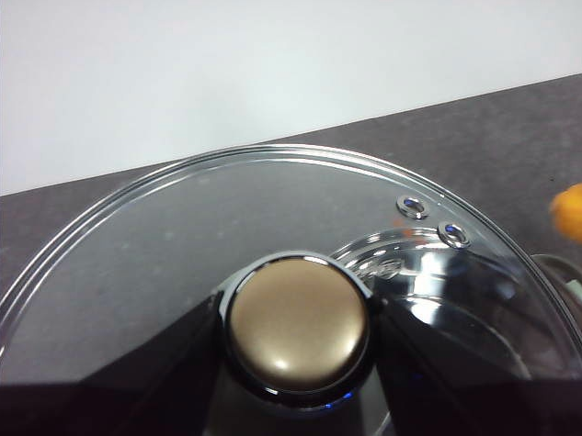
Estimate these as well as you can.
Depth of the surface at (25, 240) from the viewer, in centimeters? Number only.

68.1

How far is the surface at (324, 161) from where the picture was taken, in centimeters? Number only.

21.3

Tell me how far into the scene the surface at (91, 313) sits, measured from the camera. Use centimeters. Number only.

17.5

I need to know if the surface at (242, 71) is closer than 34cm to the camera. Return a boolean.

False

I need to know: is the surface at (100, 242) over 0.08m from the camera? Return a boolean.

True

